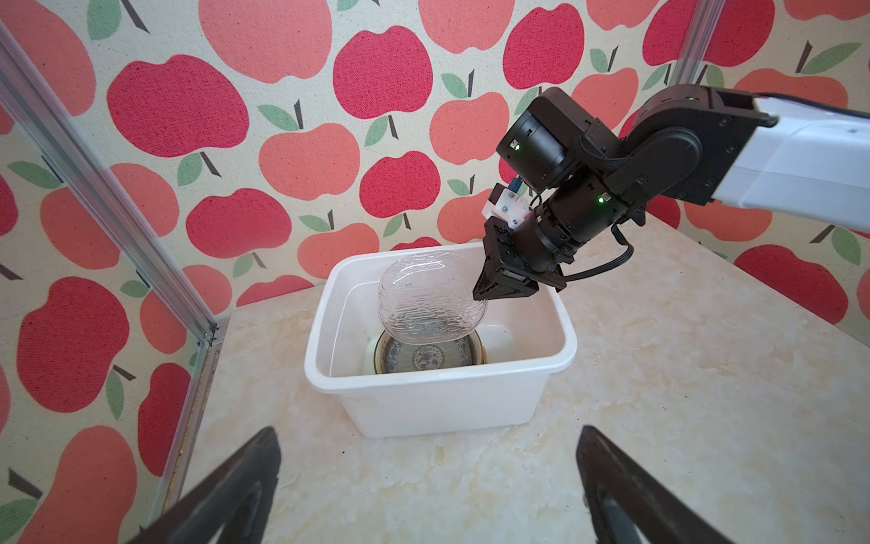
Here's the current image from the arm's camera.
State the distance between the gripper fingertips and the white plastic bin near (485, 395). The white plastic bin sits 12.5 inches from the gripper's fingertips.
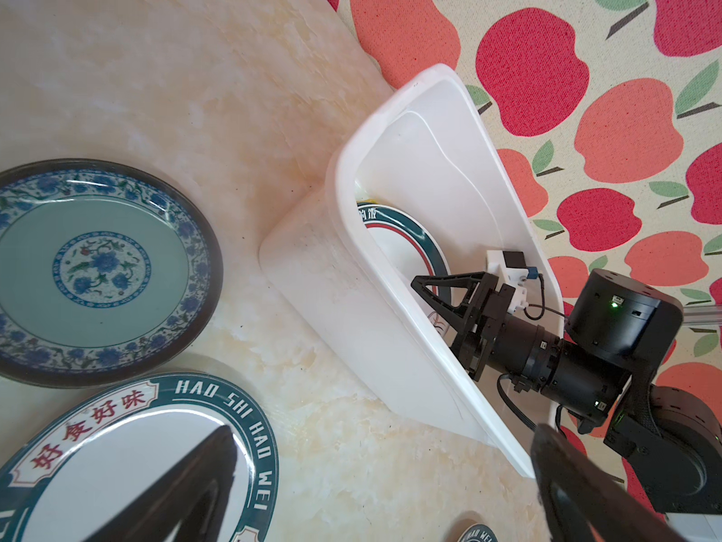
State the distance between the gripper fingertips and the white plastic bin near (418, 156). The white plastic bin sits 12.7 inches from the gripper's fingertips.
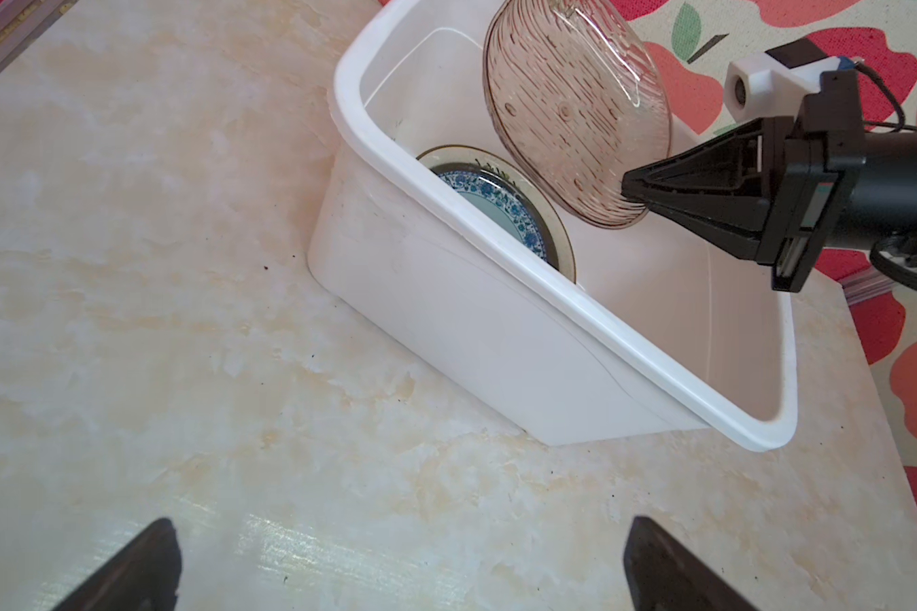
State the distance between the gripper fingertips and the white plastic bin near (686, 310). The white plastic bin sits 15.0 inches from the gripper's fingertips.
